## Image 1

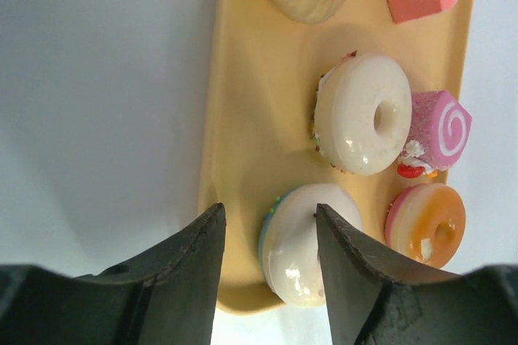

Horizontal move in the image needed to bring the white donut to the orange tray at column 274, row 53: left.
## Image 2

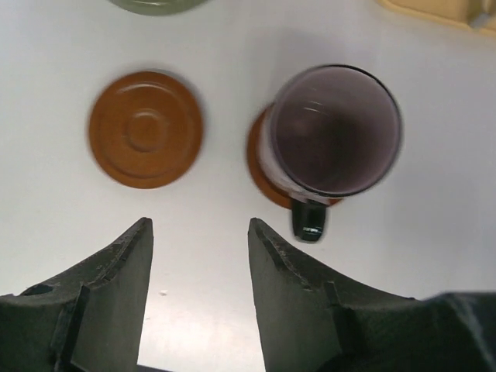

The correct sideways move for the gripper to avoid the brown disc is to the right.
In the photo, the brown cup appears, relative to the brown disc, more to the right.
